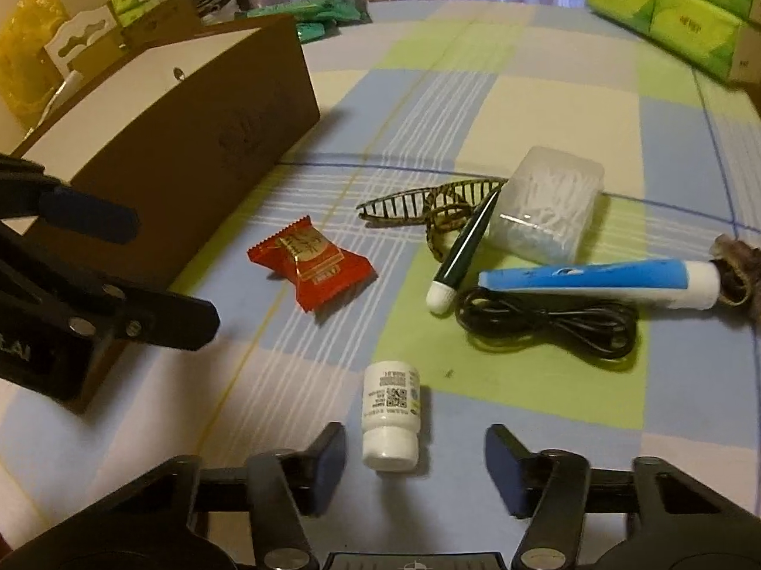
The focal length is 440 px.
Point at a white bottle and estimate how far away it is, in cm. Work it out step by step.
Position in the image: (391, 418)
Opposite edges: (391, 361), (391, 473)
Apparent span = 473 - 361 = 112 px
Actual span ≈ 5.2 cm
Depth = focal length * actual span / apparent span = 440 * 5.2 / 112 = 20.4 cm
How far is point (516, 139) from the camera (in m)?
0.33
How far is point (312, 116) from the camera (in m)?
0.37
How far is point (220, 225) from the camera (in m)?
0.32
